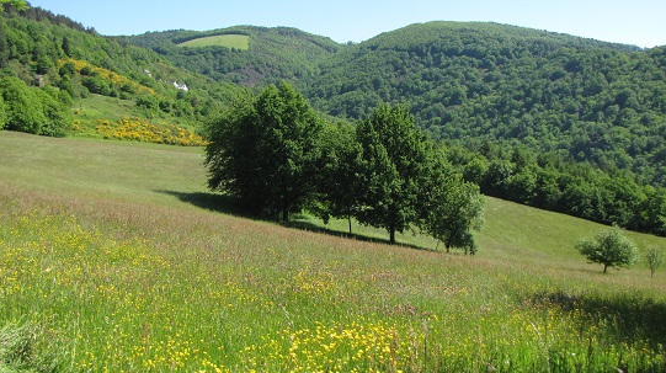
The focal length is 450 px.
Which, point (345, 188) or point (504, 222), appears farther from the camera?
point (504, 222)

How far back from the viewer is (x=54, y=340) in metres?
5.46

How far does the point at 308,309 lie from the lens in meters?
8.21

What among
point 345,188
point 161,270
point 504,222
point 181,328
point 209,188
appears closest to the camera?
point 181,328

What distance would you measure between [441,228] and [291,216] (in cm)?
1515

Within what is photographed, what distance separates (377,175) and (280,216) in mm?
13478

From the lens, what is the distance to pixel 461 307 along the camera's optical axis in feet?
30.1

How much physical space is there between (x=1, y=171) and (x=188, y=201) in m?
14.7

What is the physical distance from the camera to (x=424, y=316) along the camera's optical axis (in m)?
8.11

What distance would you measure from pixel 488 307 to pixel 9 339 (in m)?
8.14

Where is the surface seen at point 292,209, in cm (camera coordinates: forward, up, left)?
(4226, -220, 384)

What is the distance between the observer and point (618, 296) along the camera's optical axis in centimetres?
1211

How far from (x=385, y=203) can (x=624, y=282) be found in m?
18.1

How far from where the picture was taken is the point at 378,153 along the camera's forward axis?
3553 cm

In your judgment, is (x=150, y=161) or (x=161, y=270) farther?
(x=150, y=161)

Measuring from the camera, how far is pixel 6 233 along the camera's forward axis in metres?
11.5

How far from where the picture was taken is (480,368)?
205 inches

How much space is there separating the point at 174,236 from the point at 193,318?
319 inches

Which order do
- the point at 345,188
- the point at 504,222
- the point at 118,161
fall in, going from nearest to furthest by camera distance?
the point at 345,188 → the point at 118,161 → the point at 504,222

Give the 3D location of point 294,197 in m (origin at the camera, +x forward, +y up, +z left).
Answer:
(40.98, -1.01, 3.49)

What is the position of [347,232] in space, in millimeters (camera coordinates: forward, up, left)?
(42746, -4332, -1403)

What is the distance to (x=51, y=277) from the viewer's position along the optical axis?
8.10 meters

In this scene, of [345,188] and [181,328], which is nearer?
[181,328]
